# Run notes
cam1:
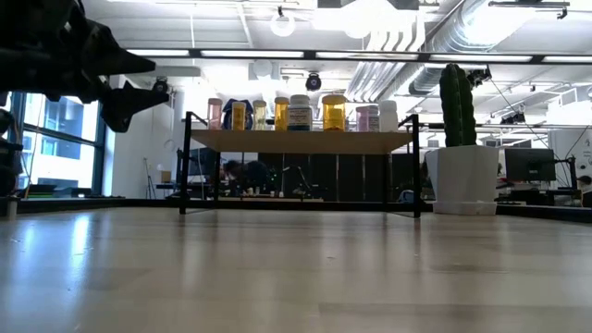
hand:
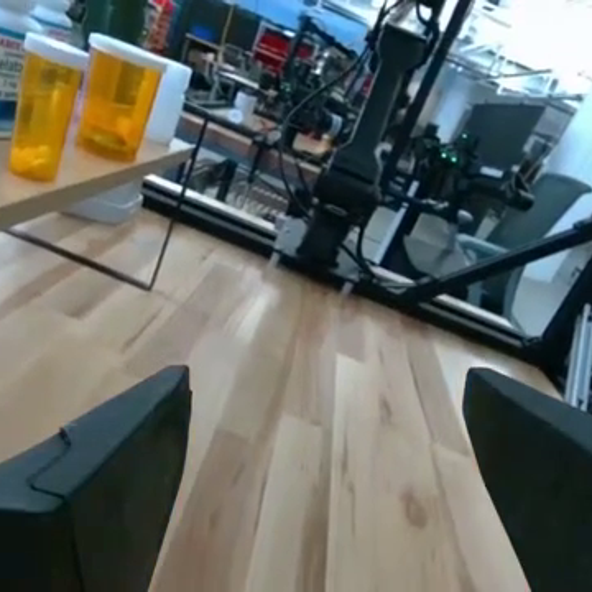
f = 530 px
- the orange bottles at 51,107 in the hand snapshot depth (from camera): 23.7 cm
